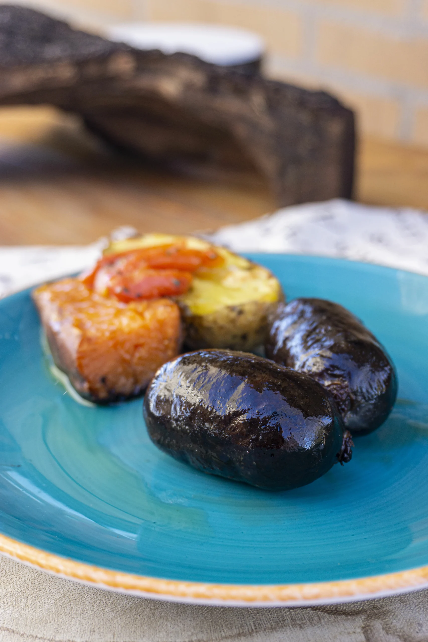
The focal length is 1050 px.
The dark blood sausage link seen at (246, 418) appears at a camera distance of 38.4 centimetres.
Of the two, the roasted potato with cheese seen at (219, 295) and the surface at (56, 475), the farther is the roasted potato with cheese seen at (219, 295).
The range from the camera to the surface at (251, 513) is 38.6 centimetres.
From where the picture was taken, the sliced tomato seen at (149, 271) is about 49.3 centimetres away.
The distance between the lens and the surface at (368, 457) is 41.3 centimetres.
